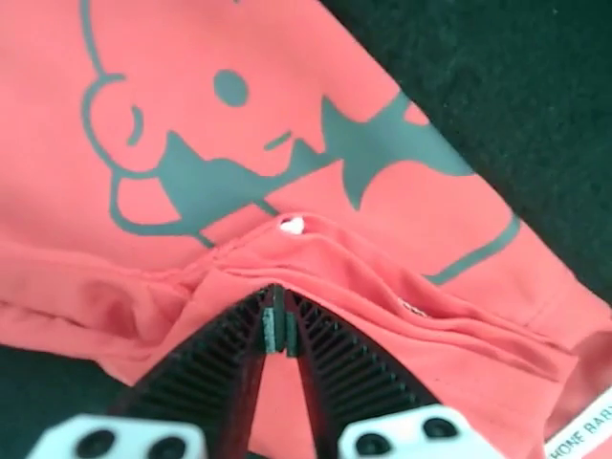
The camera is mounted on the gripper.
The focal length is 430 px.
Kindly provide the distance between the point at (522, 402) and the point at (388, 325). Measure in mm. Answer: About 47 mm.
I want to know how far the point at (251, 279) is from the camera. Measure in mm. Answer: About 129 mm.
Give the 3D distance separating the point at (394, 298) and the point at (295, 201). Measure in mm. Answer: About 42 mm.
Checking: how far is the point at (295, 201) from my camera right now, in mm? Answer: About 130 mm.
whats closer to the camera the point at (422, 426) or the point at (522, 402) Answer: The point at (422, 426).
